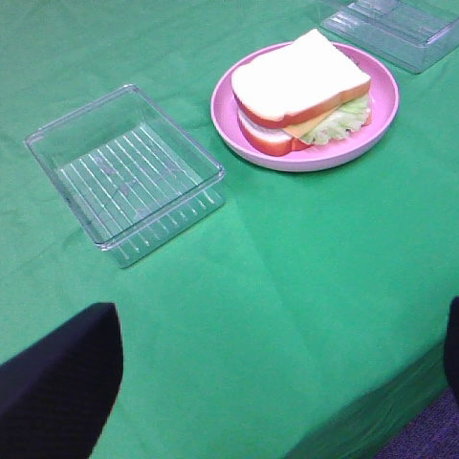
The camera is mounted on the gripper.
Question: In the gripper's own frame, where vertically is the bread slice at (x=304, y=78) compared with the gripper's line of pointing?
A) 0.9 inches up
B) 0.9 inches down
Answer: A

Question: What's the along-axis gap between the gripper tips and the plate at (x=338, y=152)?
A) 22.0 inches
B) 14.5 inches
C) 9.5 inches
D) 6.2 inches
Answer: B

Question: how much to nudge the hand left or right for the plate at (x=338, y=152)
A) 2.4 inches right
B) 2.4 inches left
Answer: A

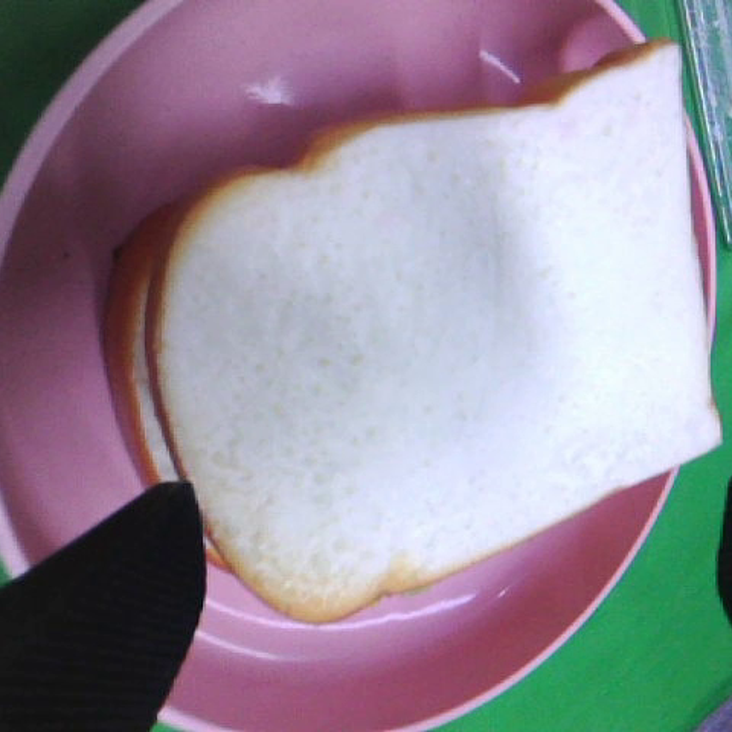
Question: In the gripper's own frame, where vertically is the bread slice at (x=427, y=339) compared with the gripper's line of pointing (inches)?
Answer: 0.6 inches up

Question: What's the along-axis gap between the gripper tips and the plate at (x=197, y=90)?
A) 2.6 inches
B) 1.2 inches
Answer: A

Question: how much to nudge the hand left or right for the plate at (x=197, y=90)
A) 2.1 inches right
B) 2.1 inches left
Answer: B

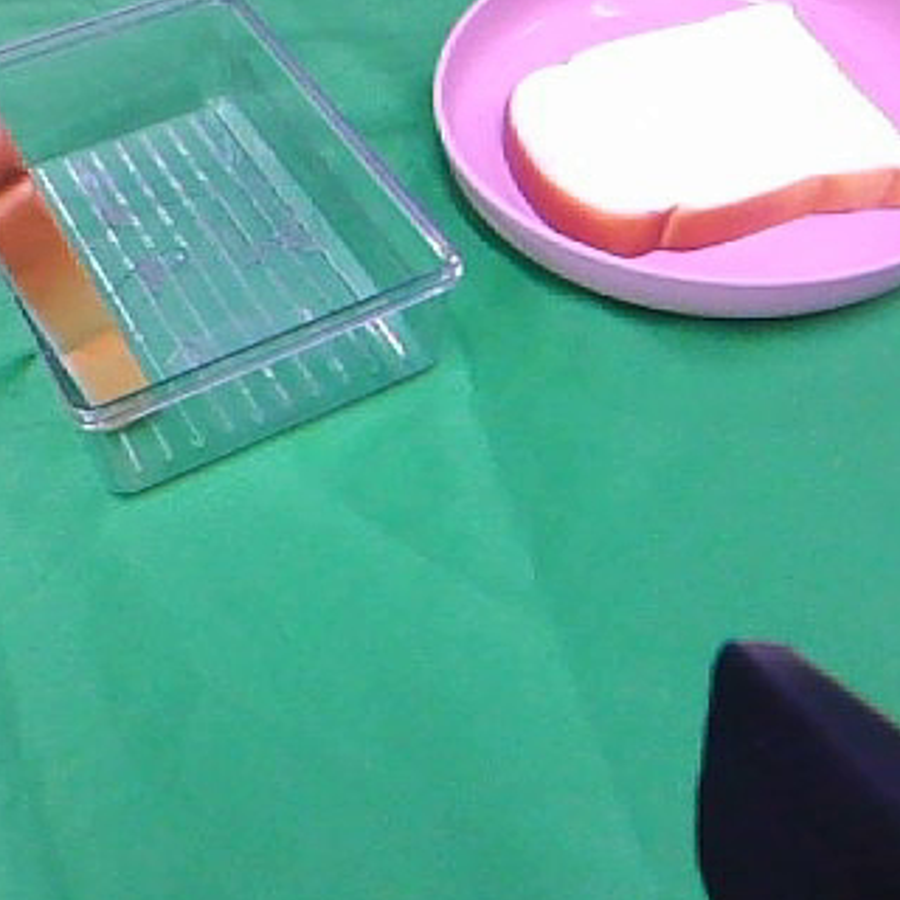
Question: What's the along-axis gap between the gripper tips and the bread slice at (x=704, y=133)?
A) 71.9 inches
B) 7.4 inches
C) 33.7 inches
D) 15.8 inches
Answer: D

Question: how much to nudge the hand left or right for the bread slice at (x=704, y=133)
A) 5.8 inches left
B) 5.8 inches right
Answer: B

